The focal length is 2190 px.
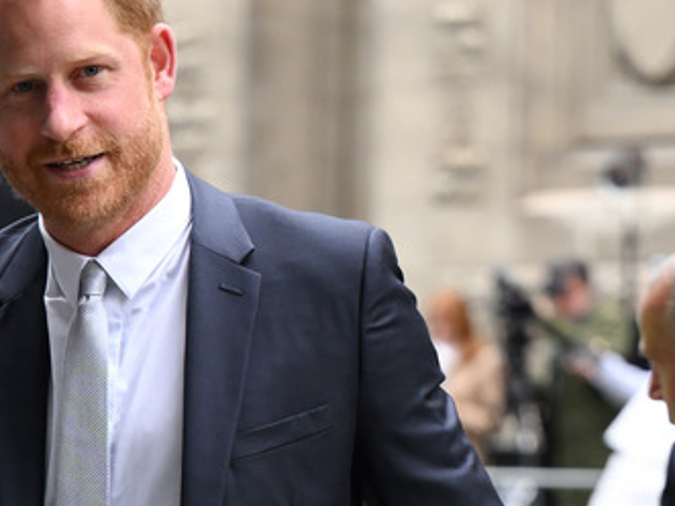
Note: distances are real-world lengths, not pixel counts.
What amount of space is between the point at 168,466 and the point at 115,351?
0.16 m

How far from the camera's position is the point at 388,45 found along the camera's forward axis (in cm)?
1837

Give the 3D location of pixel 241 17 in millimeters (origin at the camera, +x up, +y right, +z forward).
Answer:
(2085, -848, 19359)

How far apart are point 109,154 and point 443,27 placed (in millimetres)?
15505

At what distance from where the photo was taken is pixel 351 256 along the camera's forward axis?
283 cm

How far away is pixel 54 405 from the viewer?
2.81 m

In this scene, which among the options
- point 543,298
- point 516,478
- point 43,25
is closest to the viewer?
point 43,25

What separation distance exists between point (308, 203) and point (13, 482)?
1719 centimetres

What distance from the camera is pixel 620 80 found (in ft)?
59.7

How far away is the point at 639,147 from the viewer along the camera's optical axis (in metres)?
17.6

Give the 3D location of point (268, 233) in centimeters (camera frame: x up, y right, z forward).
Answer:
(3, -9, 288)

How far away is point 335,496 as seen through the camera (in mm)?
2765

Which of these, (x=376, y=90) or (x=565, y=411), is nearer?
(x=565, y=411)

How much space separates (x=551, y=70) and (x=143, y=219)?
15.6 metres

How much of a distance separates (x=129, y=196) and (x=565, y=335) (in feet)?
29.5

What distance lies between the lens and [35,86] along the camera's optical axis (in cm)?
270

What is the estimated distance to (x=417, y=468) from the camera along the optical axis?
277 cm

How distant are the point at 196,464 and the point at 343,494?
0.21 meters

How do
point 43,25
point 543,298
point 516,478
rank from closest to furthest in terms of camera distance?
point 43,25 < point 516,478 < point 543,298

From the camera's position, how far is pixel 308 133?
19.8 meters

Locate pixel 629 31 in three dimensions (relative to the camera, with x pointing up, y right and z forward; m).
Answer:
(1.80, 2.37, 18.07)

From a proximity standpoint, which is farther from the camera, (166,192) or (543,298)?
(543,298)
